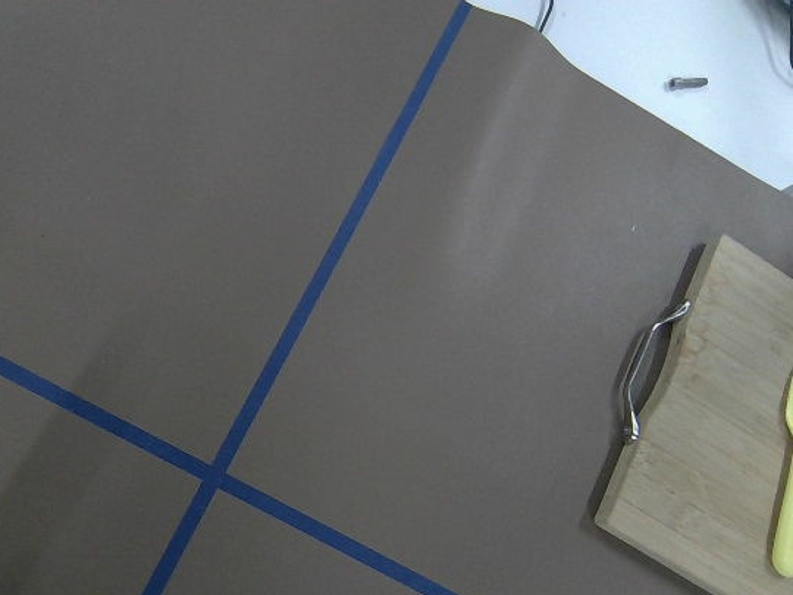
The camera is 426 mm above the work surface.
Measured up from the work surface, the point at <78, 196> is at 0 mm.
